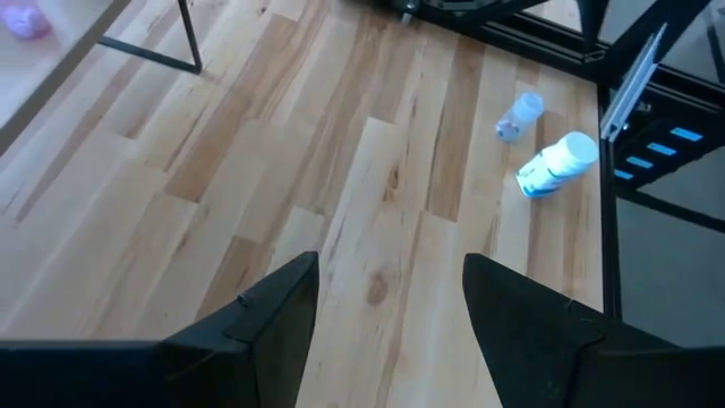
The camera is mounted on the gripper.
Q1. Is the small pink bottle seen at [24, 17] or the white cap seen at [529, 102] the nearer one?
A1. The small pink bottle.

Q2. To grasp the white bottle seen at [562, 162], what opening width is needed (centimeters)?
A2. 4.3 centimeters.

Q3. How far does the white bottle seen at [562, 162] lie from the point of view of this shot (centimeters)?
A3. 38.3 centimeters.

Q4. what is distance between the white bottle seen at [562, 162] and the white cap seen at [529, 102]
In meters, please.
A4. 0.086 meters.

